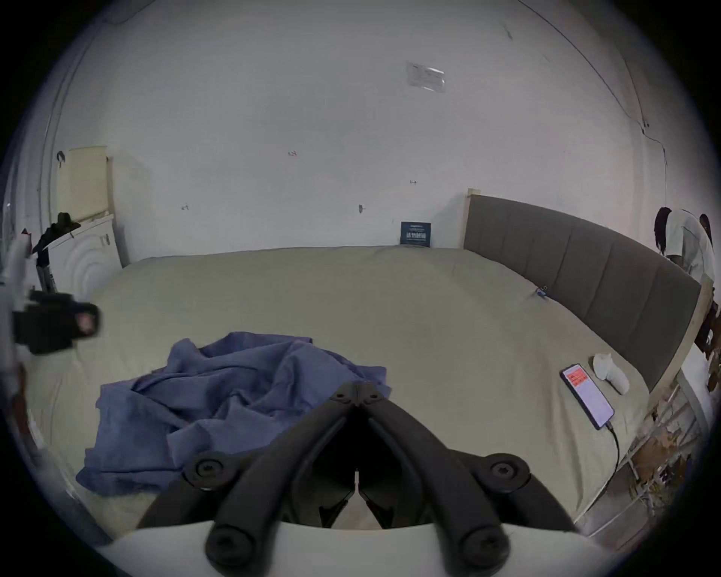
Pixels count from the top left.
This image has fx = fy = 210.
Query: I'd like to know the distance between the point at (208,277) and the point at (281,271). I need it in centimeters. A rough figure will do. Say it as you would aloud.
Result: Twenty-nine centimetres.
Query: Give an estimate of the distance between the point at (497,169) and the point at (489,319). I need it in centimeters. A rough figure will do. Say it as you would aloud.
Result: One hundred twelve centimetres.
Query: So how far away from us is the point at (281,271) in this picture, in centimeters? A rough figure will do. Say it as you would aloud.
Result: Seventy-two centimetres.
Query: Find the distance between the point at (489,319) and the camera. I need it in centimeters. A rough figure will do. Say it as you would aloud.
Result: Forty-six centimetres.
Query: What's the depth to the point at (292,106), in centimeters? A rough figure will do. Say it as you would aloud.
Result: Seventy-four centimetres.
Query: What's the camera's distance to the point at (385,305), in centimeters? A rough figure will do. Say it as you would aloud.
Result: Fifty-two centimetres.
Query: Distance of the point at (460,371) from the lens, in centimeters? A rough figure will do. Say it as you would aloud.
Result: Thirty-three centimetres.
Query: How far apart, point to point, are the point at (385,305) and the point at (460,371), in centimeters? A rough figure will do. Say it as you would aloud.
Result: Twenty-five centimetres.
